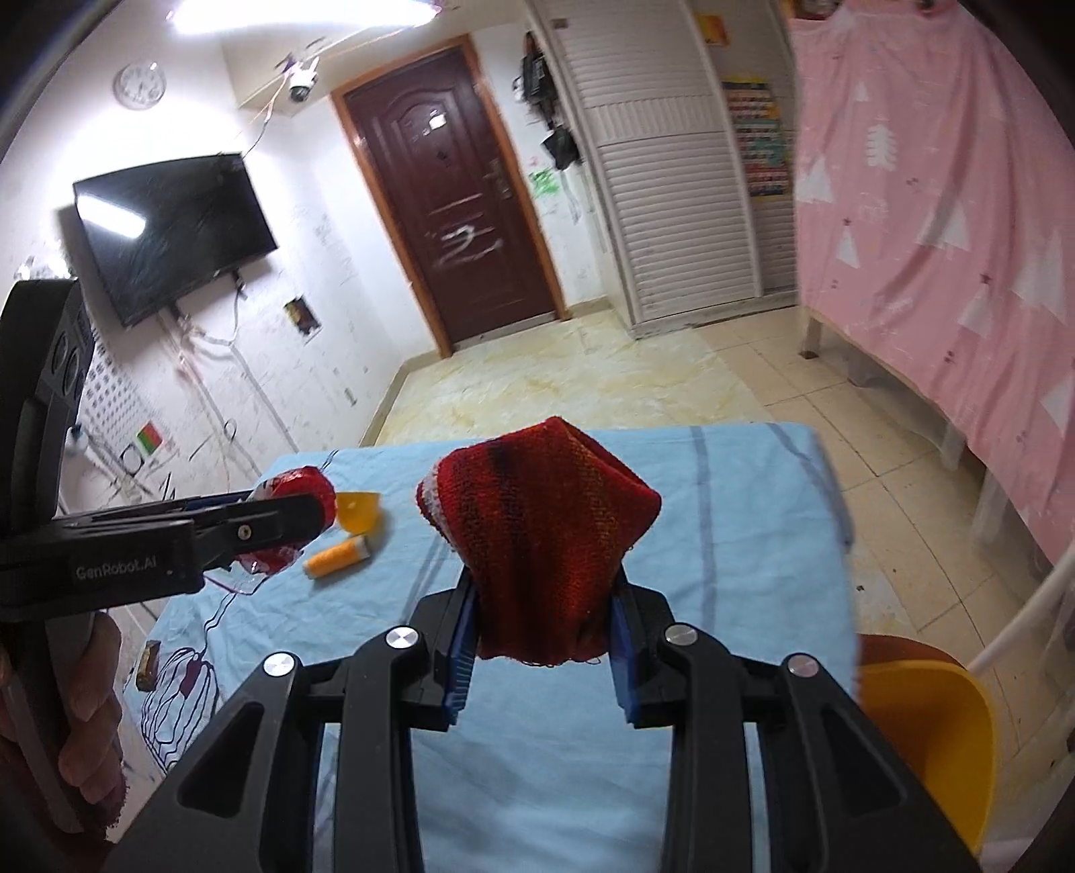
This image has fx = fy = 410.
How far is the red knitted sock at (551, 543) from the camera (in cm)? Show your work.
Actual span ~ 5.2 cm
Edge pixels: (470, 576), (661, 499)
Apparent span = sqrt((661 - 470)**2 + (576 - 499)**2) = 206 px
Distance from the camera = focal length * actual span / apparent span = 410 * 5.2 / 206 = 10.3 cm
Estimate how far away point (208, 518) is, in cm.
10.1
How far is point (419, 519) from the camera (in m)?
0.295
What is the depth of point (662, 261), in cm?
184.1
